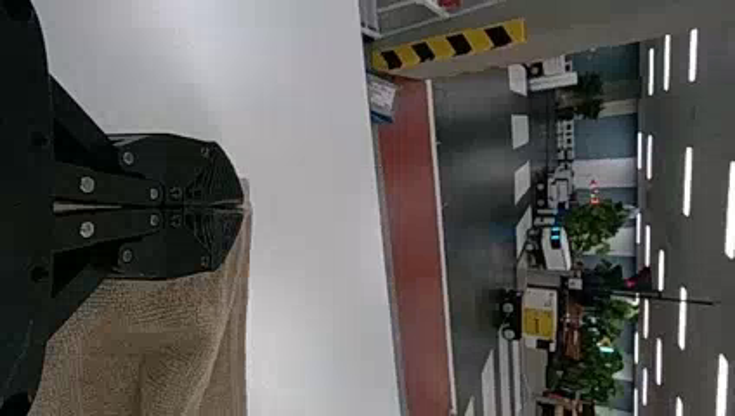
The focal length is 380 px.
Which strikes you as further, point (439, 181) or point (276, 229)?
point (439, 181)

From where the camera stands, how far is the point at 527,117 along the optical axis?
7.694 m

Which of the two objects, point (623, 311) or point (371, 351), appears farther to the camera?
point (623, 311)

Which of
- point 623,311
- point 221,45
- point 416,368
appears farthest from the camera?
point 623,311

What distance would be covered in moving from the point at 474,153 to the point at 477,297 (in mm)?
1605

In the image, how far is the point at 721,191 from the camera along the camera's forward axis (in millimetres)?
5186

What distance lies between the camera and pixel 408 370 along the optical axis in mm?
2589

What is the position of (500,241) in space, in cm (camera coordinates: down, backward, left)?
(49.7, -526.0, -185.7)

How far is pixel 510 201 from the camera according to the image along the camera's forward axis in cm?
596.8

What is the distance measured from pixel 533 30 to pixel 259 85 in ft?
5.796

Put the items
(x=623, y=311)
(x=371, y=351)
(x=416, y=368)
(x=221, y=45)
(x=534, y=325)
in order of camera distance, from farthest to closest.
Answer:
1. (x=623, y=311)
2. (x=534, y=325)
3. (x=416, y=368)
4. (x=371, y=351)
5. (x=221, y=45)

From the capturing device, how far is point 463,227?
3.759 m

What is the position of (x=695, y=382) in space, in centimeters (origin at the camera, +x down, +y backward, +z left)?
(298.8, -632.0, -557.2)

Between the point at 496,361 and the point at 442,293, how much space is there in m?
2.398

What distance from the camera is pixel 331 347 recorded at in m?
0.412

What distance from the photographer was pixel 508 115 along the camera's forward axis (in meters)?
5.946

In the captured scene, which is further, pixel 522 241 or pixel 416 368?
pixel 522 241

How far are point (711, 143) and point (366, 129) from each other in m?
7.343

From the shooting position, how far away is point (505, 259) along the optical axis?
5560 millimetres

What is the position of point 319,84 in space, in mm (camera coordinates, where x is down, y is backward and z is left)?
(-129, -395, 50)

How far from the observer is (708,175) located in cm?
571.8

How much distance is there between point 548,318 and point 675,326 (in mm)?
4894

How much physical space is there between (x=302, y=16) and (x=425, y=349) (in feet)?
9.384
